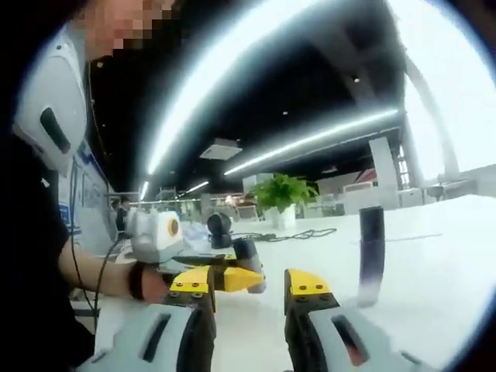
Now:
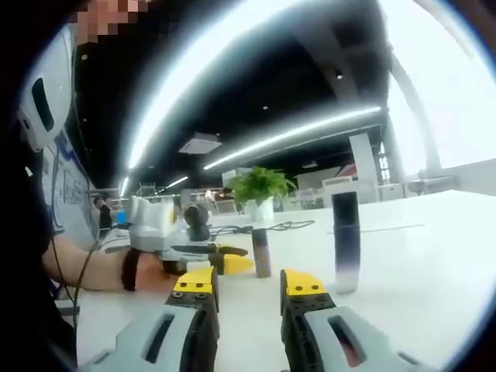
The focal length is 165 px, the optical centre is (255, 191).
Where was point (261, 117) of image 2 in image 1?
[280, 122]
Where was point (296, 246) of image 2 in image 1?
[319, 256]
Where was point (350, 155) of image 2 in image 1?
[370, 159]
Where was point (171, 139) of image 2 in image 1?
[191, 145]
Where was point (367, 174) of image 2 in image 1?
[387, 180]
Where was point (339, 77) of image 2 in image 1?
[356, 80]
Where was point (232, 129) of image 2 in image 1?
[252, 135]
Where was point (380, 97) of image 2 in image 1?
[397, 99]
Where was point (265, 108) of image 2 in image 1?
[285, 113]
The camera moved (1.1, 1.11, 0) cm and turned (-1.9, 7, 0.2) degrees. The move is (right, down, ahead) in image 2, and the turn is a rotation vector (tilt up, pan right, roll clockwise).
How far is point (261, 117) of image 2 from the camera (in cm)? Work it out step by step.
In image 1: (280, 122)
Lens distortion: too large to triangulate
Depth by eye ≈ 324.6 cm
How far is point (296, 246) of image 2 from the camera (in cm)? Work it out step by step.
In image 1: (319, 256)
Lens distortion: too large to triangulate
Depth by eye ≈ 37.6 cm
